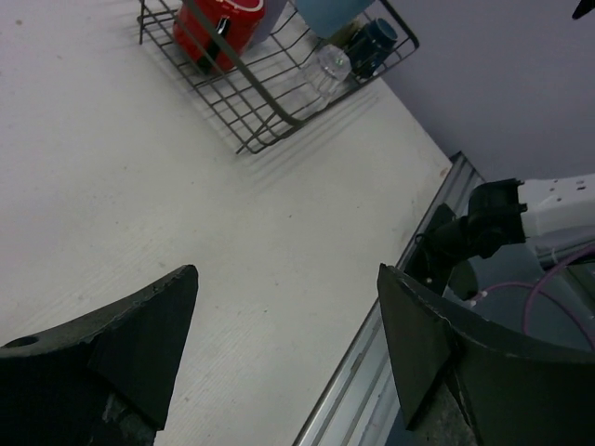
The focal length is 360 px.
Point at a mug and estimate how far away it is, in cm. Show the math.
Position in the image: (373, 42)
Endpoints: (355, 34), (384, 59)
Apparent size = sqrt((384 - 355)**2 + (59 - 34)**2) = 38 px
Real size ~ 6.4 cm
Depth = focal length * real size / apparent size = 360 * 6.4 / 38 = 60.6 cm
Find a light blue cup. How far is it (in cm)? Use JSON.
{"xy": [325, 16], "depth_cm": 40.0}
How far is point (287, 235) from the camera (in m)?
0.442
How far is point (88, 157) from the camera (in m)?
0.345
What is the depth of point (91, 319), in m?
0.093
